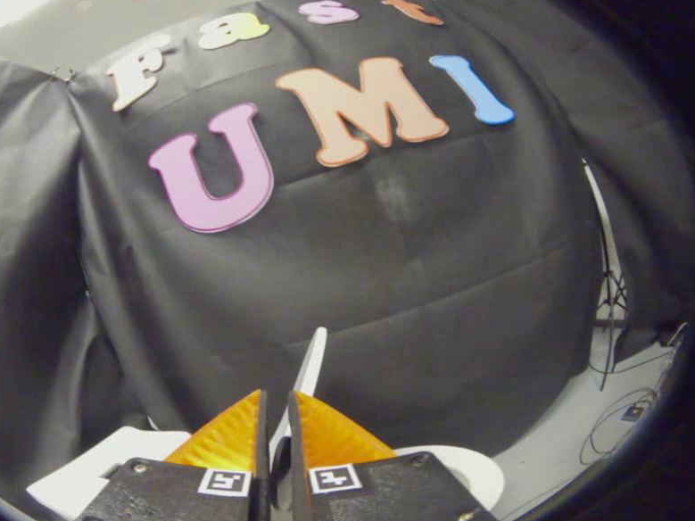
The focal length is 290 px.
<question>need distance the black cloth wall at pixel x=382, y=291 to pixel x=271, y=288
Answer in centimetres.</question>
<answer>22.7 cm</answer>
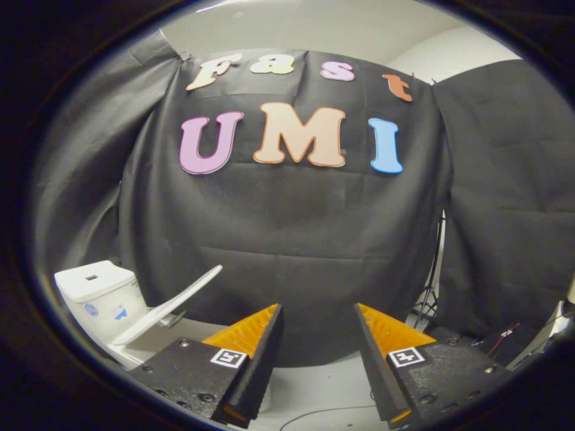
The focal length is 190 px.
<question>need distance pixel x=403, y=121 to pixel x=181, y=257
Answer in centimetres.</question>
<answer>135.8 cm</answer>
